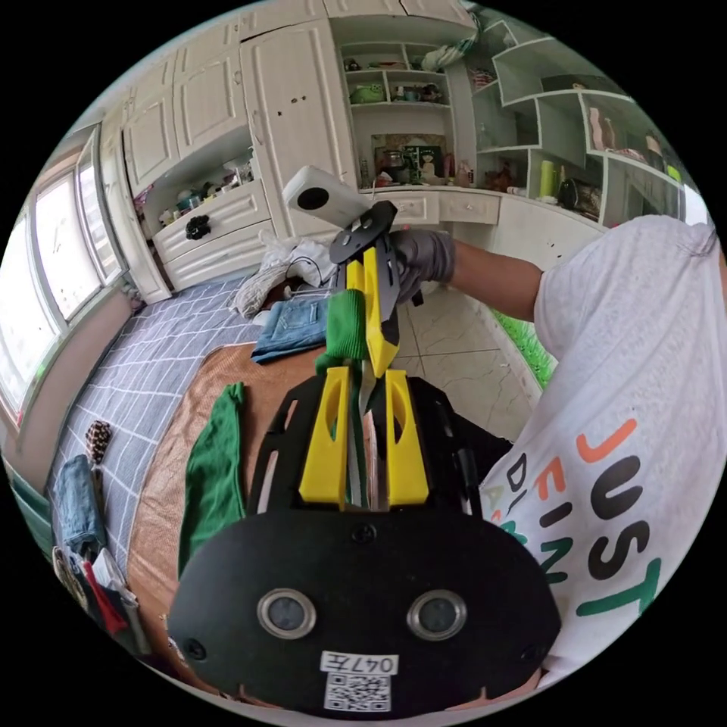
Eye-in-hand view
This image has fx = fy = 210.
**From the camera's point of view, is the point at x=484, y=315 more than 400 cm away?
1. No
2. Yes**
1

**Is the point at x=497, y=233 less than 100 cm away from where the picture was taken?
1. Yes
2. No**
2

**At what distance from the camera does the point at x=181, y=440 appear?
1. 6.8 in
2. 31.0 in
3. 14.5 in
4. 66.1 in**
2

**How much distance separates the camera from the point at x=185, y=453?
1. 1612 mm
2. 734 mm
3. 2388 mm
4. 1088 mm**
2

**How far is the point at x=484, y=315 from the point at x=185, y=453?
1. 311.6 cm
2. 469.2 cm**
1

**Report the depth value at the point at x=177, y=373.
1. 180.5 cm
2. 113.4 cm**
2

